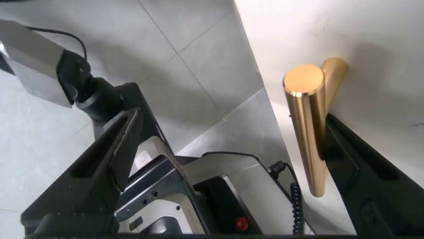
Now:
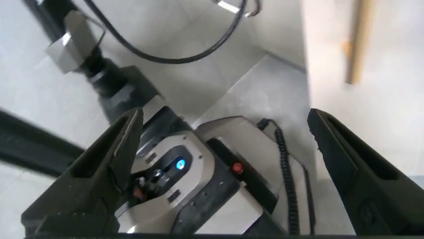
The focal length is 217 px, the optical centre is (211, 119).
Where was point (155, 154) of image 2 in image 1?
[141, 219]
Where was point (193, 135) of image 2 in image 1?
[189, 203]
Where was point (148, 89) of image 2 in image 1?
[147, 126]
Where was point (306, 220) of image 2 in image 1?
out of view
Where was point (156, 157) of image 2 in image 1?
[142, 224]
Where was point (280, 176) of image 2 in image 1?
out of view
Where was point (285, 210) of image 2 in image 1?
out of view
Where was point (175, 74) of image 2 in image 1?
[189, 88]
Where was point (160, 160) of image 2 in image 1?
[145, 231]
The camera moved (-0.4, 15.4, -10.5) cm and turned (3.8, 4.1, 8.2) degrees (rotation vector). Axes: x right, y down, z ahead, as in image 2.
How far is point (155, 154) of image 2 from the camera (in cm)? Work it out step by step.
Match in image 1: (141, 219)
Lens distortion: small
Without the rotation = (141, 219) rotated by (-3.8, -4.1, -8.2) degrees = (138, 251)
Disparity in y = 251 − 154 = 97 px
Pixels from centre = 251 − 119 = 132 px
Depth = (focal length × move down − pixels from centre × move ahead) / disparity = (217 × 15.4 − 132 × (-10.5)) / 97 = (3341.8 − (-1386)) / 97 = 4727.8 / 97 = 48.7 cm
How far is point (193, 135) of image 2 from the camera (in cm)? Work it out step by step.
Match in image 1: (189, 203)
Lens distortion: small
Without the rotation = (189, 203) rotated by (-3.8, -4.1, -8.2) degrees = (186, 224)
Disparity in y = 224 − 135 = 89 px
Pixels from centre = 224 − 119 = 105 px
Depth = (focal length × move down − pixels from centre × move ahead) / disparity = (217 × 15.4 − 105 × (-10.5)) / 89 = (3341.8 − (-1102.5)) / 89 = 4444.3 / 89 = 49.9 cm
